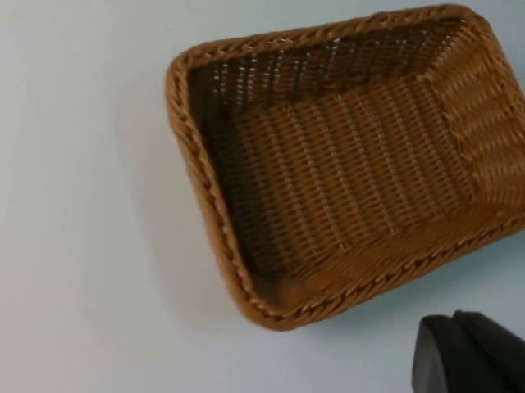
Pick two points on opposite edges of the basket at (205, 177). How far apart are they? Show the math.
Real size ≈ 20.4 cm
Opposite edges: (318, 26), (405, 281)
Apparent size = √((405 - 318)² + (281 - 26)²) = 269 px
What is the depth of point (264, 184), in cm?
40.4
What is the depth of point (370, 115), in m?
0.456
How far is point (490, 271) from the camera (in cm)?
44.9
